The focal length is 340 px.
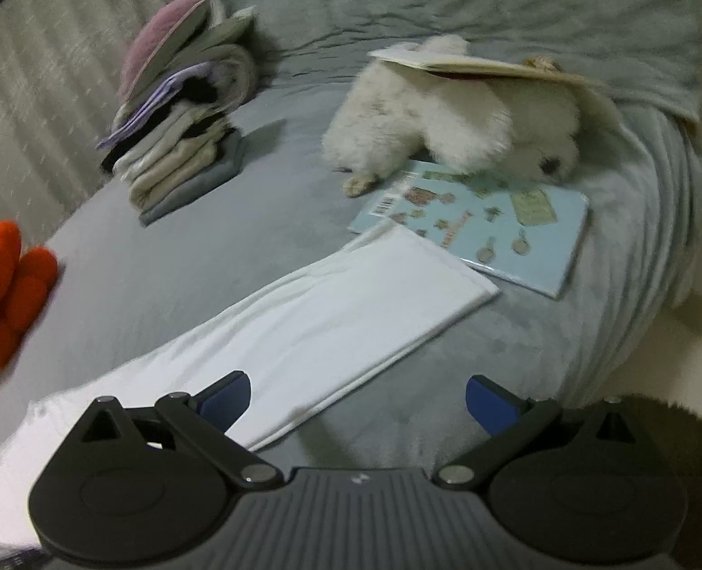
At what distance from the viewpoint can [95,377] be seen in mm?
263

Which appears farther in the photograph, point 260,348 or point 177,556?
point 260,348

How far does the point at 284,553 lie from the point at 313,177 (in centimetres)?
36.1

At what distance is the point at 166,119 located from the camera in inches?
15.97

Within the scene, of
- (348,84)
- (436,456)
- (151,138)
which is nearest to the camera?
(436,456)

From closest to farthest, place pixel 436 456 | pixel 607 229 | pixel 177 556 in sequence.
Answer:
1. pixel 177 556
2. pixel 436 456
3. pixel 607 229

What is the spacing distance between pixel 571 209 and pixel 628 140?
5.54 inches

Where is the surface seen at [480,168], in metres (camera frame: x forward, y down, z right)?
(0.211, -0.081, 0.088)

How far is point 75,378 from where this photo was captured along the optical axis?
0.28m

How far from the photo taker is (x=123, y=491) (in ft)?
0.14

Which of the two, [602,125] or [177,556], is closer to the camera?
[177,556]

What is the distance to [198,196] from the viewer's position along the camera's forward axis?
0.47 meters

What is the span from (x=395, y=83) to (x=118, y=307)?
403 mm

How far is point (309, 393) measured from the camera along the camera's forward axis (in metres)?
0.17

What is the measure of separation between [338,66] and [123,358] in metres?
0.66

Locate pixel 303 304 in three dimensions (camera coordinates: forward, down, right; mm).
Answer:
(216, 13, -31)

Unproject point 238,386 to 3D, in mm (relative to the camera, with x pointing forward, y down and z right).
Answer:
(110, 35, -40)

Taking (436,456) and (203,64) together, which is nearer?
(436,456)

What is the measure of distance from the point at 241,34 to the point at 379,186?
1.05m

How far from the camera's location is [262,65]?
0.94m

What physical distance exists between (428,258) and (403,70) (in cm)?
21.6

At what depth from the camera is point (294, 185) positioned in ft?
1.20

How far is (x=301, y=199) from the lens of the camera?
0.33 metres
